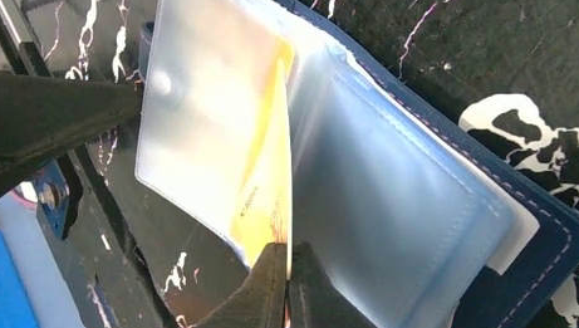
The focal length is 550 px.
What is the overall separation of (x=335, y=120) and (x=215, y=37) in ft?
0.170

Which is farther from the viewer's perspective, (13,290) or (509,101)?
(13,290)

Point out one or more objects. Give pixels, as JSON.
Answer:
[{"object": "orange-yellow credit card", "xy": [271, 176]}]

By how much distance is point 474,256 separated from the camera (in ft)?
0.407

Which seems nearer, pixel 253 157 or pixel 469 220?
pixel 469 220

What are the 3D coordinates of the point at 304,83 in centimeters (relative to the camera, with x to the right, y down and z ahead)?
(0.4, -2.3, 15.8)

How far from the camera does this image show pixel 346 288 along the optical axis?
155mm

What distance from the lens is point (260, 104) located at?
0.570 ft

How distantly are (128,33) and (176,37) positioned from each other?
0.266 feet

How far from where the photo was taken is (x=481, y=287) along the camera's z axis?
0.416ft

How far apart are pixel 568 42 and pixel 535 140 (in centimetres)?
2.1

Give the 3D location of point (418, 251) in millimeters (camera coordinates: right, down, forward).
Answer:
(33, 22, 136)

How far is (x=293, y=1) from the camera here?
0.161 m

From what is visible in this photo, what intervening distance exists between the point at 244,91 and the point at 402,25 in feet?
0.194

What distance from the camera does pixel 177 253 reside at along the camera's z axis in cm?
26.3

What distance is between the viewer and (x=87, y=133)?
20.4 cm

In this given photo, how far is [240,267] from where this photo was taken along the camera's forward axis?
0.221m

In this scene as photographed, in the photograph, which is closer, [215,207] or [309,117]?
[309,117]
